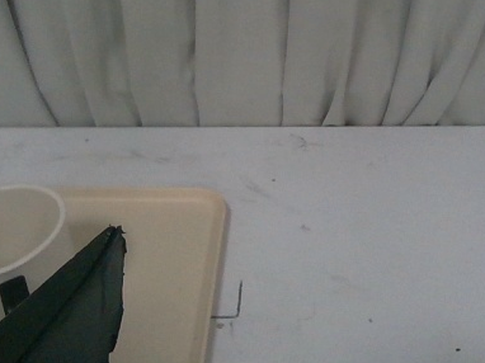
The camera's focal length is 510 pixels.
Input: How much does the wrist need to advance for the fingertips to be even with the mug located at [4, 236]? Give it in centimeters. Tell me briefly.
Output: The mug located at [4, 236]: 22.7cm.
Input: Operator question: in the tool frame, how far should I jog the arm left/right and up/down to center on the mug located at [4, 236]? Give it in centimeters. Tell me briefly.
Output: Go 22.3cm to the left and 21.9cm down.
